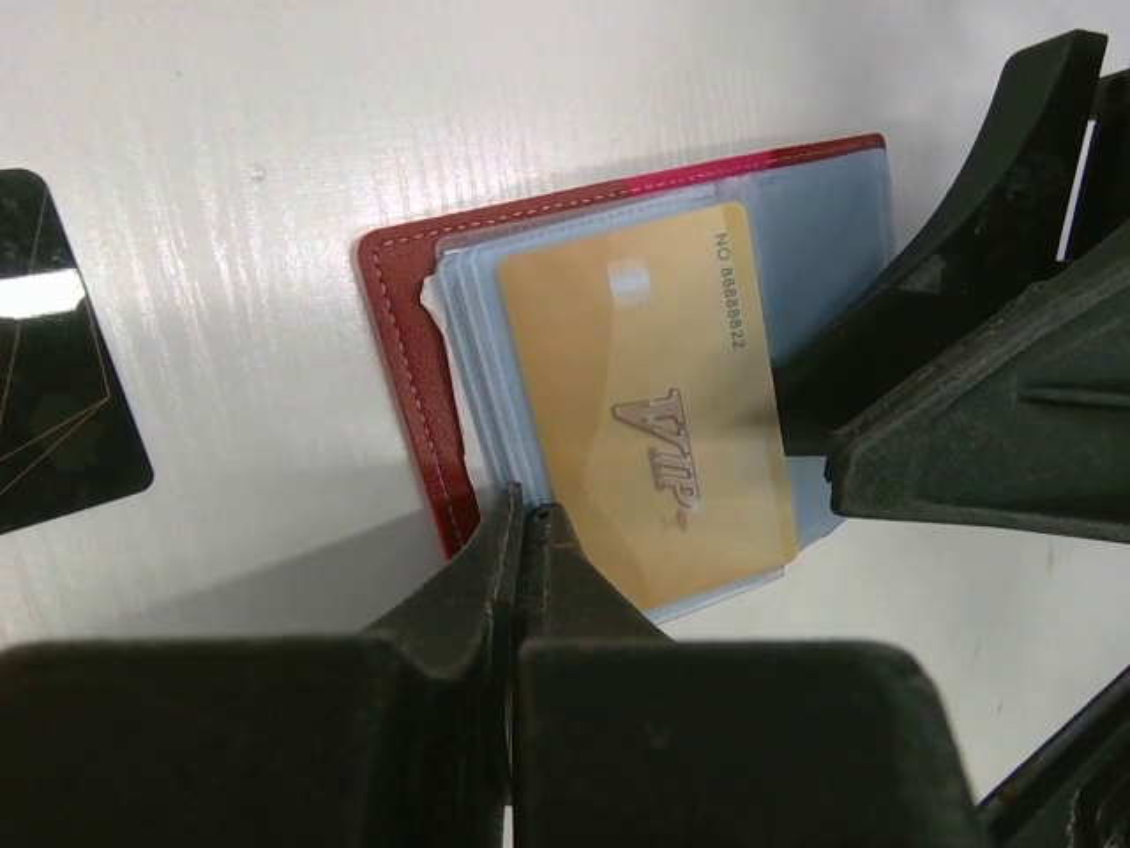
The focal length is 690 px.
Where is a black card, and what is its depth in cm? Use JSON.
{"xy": [73, 451], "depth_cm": 11.2}
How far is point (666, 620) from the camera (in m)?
0.168
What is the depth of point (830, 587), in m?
0.217
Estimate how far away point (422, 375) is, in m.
0.140
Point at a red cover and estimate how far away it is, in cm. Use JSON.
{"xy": [394, 255], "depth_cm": 13.6}
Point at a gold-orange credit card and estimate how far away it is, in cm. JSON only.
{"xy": [638, 327], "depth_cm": 14.7}
